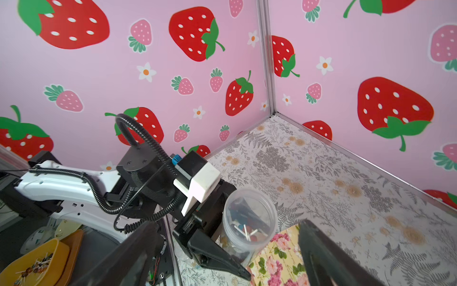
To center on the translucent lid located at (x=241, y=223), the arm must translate right.
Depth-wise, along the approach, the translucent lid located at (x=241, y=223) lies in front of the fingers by 6.0 cm.
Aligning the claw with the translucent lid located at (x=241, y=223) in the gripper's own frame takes 1.7 cm to the right and 7.1 cm down.
